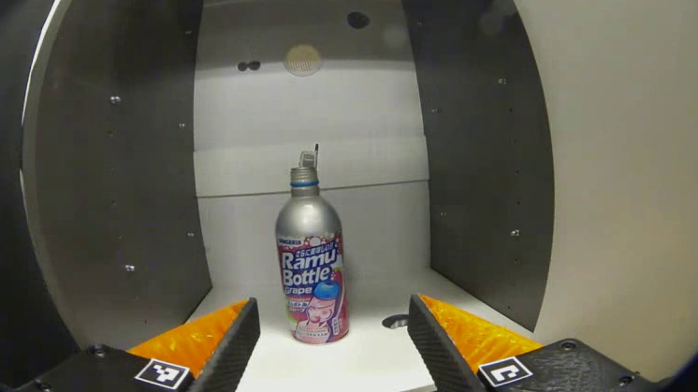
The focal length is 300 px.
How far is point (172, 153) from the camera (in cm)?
31.3
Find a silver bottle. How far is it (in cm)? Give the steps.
Position in the image: (312, 259)
Edge pixels: (277, 250), (342, 241)
Size in pixels = √((342 - 277)² + (250 - 241)²) = 66 px
Actual size ≈ 5.4 cm
Depth = focal length × actual size / size in pixels = 300 × 5.4 / 66 = 24.5 cm
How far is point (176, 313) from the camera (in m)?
0.252
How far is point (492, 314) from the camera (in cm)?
24.3
